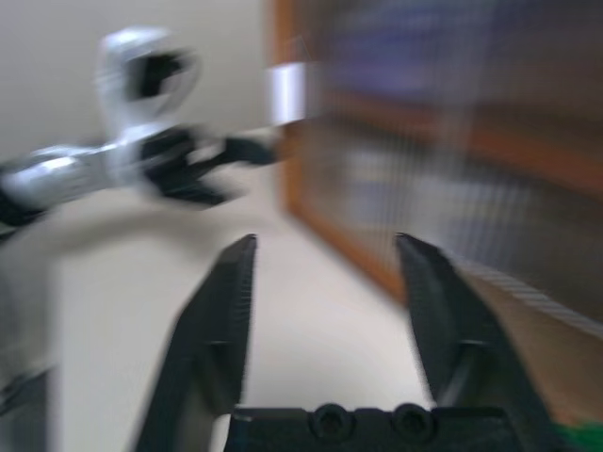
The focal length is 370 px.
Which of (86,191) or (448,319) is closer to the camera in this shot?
(448,319)

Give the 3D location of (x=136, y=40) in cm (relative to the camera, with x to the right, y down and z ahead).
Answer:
(-12.1, -14.0, 27.6)

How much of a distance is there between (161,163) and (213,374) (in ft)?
0.908

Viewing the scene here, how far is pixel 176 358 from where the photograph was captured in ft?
0.229

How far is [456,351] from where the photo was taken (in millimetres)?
71

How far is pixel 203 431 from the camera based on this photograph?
0.232 ft

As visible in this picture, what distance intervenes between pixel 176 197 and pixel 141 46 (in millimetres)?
119

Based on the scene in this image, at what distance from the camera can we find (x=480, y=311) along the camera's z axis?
0.250ft

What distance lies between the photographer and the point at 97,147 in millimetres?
357

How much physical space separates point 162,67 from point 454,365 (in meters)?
0.311

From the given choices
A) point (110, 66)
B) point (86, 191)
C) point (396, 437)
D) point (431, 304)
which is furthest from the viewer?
point (86, 191)

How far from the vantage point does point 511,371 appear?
0.067 meters

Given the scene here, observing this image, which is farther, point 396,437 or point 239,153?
point 239,153

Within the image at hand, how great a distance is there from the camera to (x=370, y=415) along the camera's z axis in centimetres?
6.4

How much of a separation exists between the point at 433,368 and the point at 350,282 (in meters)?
0.286

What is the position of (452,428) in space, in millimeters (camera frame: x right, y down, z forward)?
(26, 34, 61)

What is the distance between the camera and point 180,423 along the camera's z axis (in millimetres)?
62

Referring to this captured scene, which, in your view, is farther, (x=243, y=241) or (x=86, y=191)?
(x=86, y=191)

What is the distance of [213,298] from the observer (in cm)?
8.1

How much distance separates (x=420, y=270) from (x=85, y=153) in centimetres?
36.5

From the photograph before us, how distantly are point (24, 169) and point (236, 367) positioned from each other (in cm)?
37.9

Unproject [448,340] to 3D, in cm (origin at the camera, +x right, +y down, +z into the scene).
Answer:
(3.0, 2.2, 7.2)

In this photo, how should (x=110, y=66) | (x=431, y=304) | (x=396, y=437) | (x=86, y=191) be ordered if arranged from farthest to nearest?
(x=86, y=191) > (x=110, y=66) > (x=431, y=304) > (x=396, y=437)
